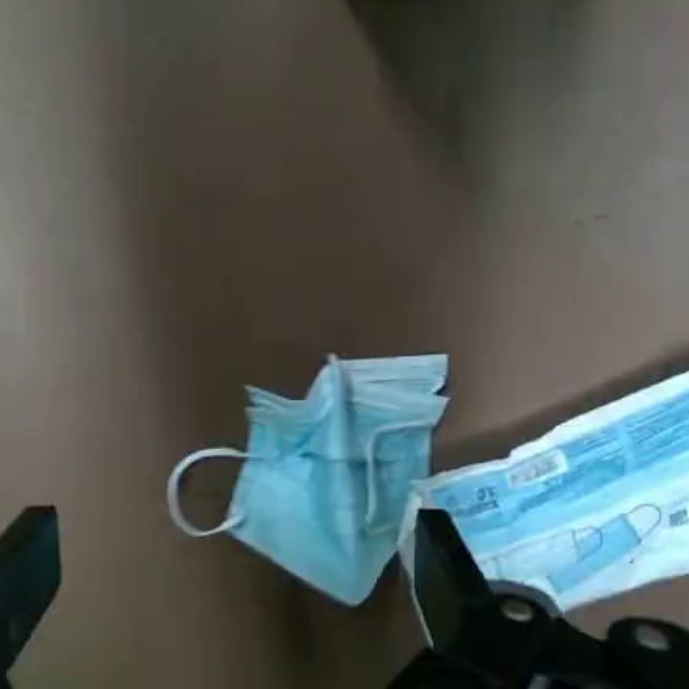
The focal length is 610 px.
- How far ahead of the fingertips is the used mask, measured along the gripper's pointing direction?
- Roughly 131 millimeters
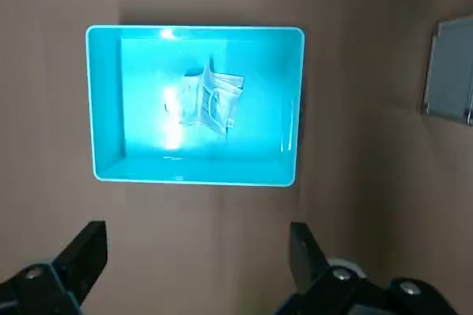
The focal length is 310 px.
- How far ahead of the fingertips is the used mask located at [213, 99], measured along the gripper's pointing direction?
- Roughly 420 millimeters
